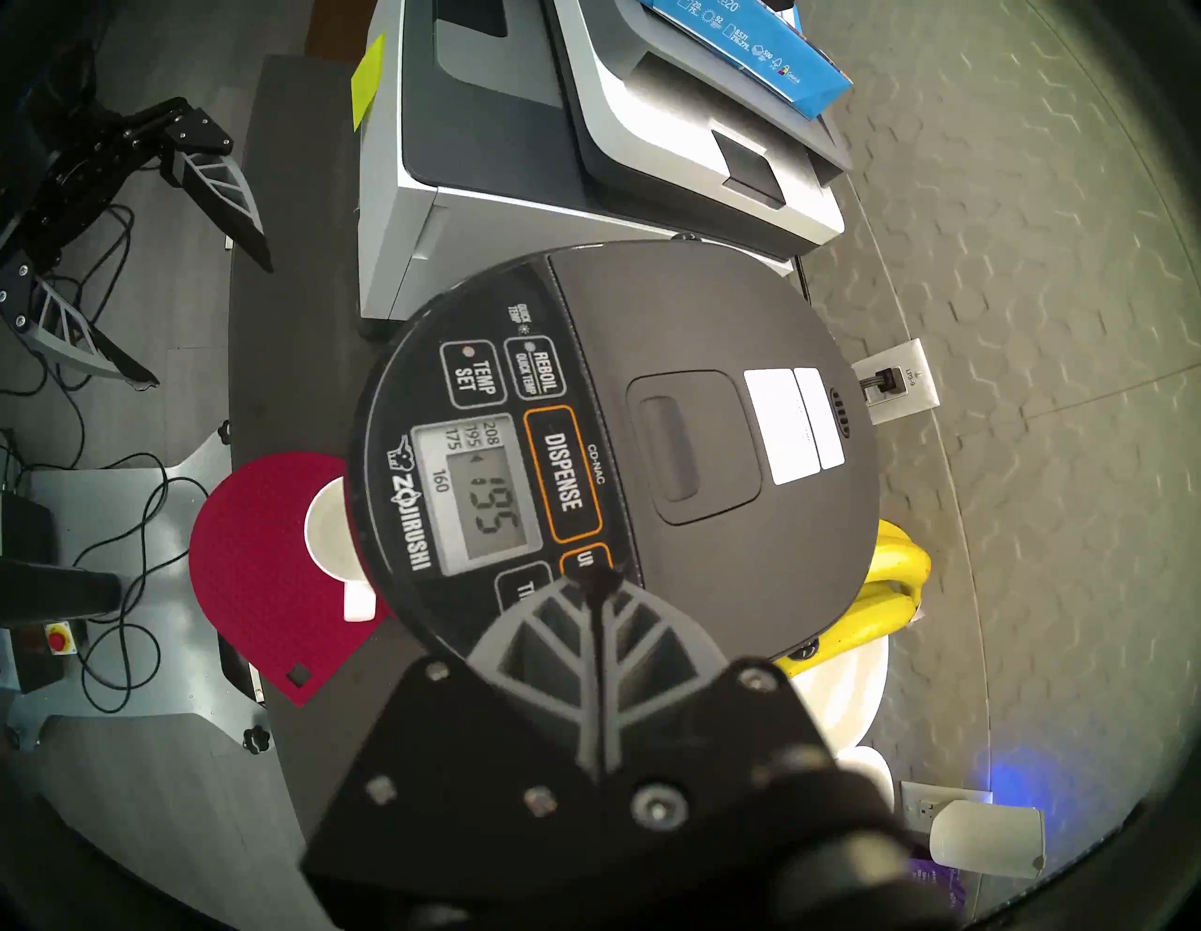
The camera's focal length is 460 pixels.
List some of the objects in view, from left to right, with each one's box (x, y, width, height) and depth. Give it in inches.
- red felt mat: [189, 453, 198, 252], 13.6 in
- white mug: [304, 477, 72, 144], 12.4 in
- yellow sticky note: [351, 32, 34, 98], 14.2 in
- white printer: [358, 0, 492, 321], 11.6 in
- blue box: [640, 0, 211, 119], 10.6 in
- white plate: [791, 637, 98, 119], 17.5 in
- white wall outlet: [852, 339, 88, 86], 17.8 in
- white wall outlet: [900, 781, 93, 53], 17.4 in

